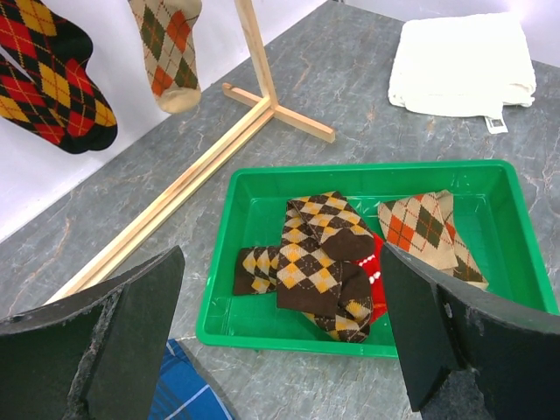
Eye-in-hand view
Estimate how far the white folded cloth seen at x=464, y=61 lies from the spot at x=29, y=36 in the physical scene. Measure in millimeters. 631 millimeters
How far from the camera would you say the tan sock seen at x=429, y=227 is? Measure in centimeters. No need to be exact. 43 centimeters
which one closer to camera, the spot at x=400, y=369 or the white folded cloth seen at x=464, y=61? the spot at x=400, y=369
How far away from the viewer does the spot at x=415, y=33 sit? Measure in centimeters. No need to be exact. 64 centimeters
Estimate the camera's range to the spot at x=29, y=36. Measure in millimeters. 408 millimeters
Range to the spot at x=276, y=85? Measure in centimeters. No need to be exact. 69 centimeters
